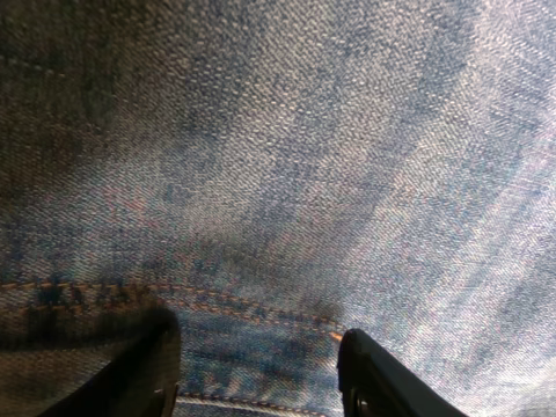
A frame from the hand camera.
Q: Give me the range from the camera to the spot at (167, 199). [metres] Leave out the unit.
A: 0.083
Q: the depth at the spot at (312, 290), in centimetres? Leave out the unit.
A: 10.2
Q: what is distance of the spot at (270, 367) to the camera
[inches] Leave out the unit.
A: 4.1
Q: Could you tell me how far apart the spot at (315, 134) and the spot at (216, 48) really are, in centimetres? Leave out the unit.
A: 2.9
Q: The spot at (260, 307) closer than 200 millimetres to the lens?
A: yes
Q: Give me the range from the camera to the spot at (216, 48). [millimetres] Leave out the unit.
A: 74
